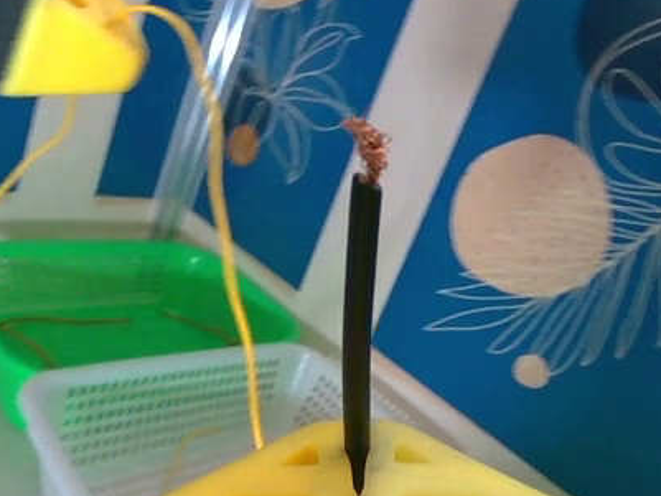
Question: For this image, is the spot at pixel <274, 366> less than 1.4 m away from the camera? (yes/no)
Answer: yes

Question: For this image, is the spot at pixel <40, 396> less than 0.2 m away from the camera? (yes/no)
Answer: no

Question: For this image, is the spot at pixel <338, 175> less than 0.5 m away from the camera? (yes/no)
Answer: no

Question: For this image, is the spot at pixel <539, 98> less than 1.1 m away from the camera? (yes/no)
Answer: yes

